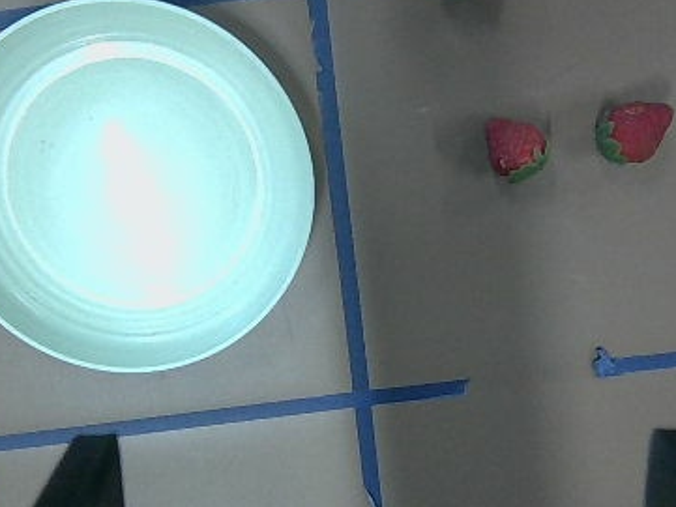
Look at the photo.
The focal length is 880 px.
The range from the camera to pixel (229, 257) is 478 mm.
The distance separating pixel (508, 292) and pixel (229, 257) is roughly 159 mm.
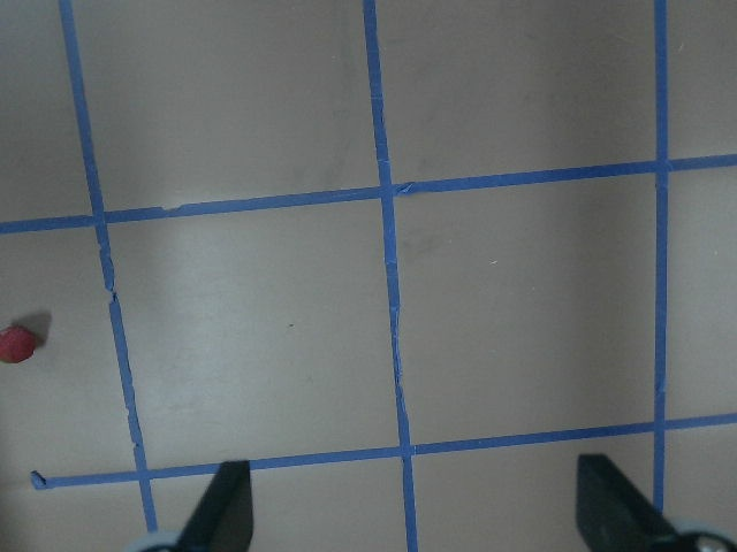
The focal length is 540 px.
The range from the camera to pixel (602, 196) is 462 mm.
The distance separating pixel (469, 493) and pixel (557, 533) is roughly 97 mm.
